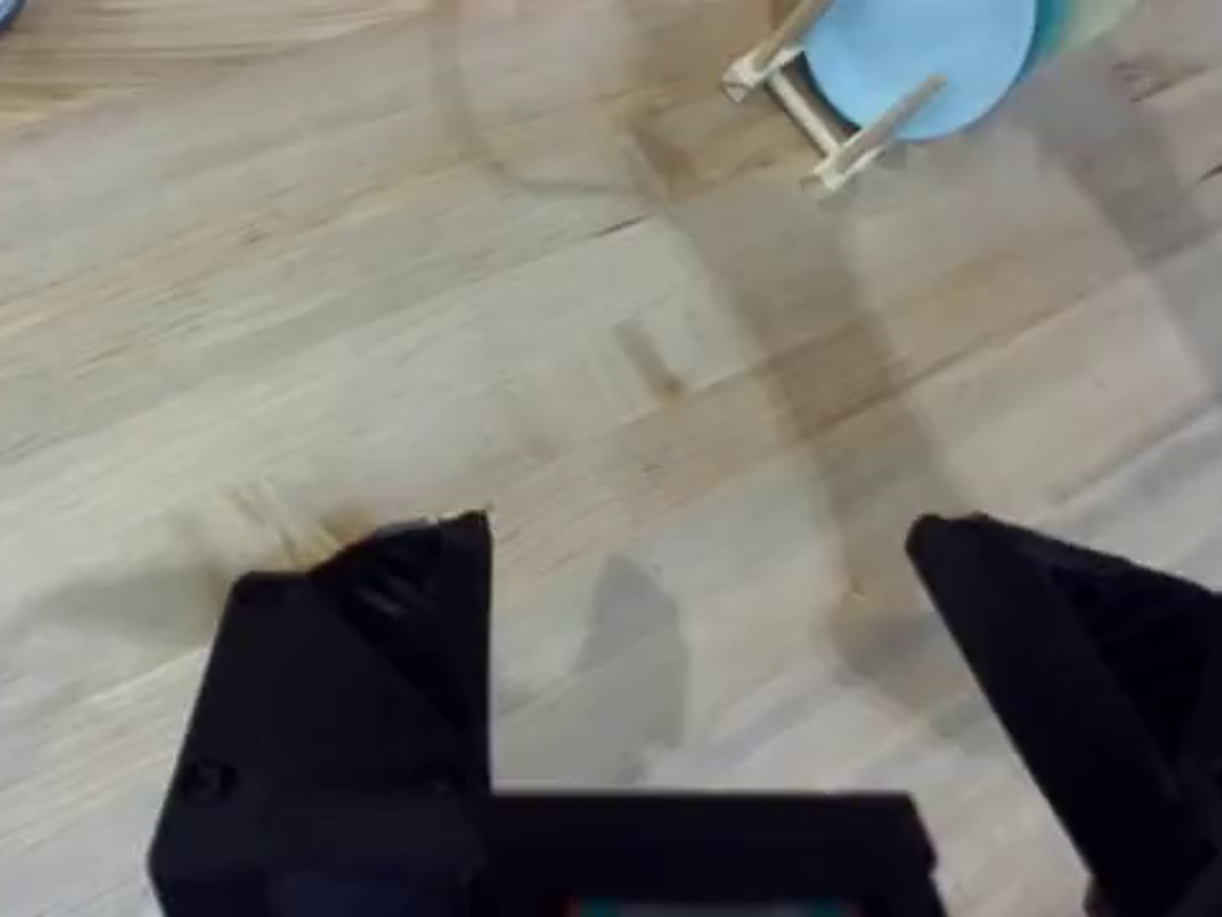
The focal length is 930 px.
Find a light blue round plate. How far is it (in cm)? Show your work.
Position in the image: (882, 42)
Edges: (810, 70), (1022, 70)
Size in the image = 1022 - 810 = 212 px
Actual size: about 10.4 cm
Distance from the camera = focal length * actual size / size in the image = 930 * 10.4 / 212 = 45.6 cm
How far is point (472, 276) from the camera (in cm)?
43.7
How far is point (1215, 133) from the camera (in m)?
0.57
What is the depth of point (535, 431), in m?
0.43
